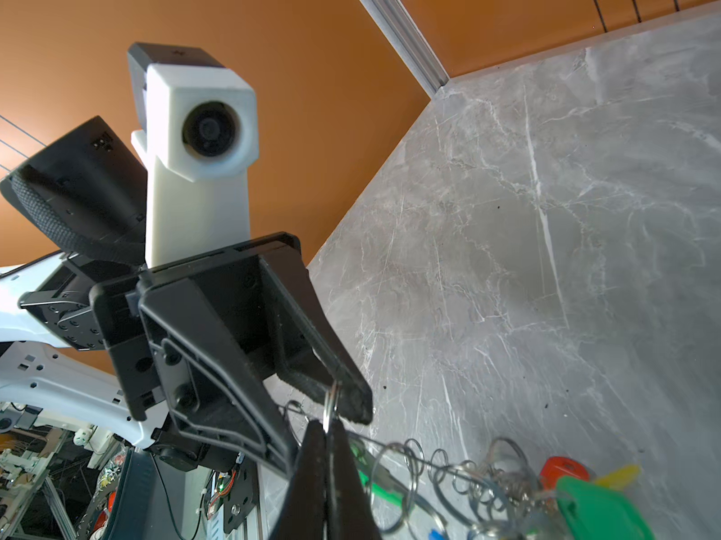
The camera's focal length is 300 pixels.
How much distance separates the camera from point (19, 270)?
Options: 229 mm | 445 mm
229 mm
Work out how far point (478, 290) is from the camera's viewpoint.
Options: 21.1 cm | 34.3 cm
34.3 cm
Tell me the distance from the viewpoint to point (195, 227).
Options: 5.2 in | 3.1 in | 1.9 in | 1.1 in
5.2 in
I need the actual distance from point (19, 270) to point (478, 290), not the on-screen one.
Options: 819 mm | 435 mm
435 mm
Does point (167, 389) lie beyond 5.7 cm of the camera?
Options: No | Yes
Yes
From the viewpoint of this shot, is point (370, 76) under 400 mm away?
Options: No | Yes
No
